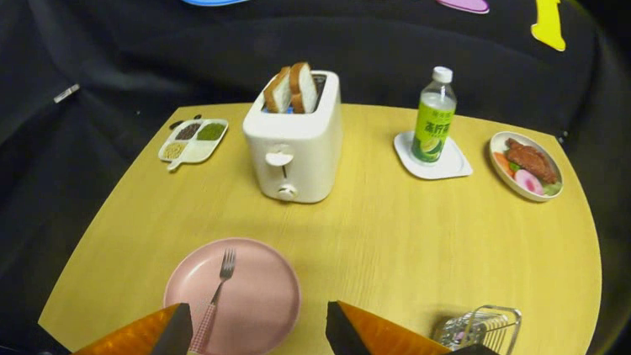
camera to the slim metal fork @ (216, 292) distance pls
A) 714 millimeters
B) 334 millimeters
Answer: B) 334 millimeters
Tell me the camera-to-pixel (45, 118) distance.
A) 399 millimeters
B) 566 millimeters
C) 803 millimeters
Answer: B) 566 millimeters
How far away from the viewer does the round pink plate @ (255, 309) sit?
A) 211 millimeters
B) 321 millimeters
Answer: B) 321 millimeters
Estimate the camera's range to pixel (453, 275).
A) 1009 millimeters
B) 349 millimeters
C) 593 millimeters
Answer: B) 349 millimeters
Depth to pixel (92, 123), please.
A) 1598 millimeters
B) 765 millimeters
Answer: B) 765 millimeters
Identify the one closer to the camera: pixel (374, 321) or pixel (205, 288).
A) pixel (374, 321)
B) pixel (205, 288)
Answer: A) pixel (374, 321)
